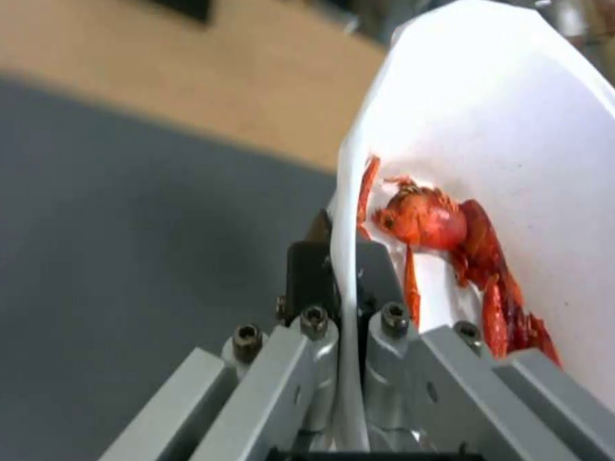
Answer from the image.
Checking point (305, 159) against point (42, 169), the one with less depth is point (42, 169).
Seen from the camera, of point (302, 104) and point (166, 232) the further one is point (302, 104).
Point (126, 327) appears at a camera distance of 12.8 inches.
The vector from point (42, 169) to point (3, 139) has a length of 1.7 inches.
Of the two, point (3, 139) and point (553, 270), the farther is point (3, 139).
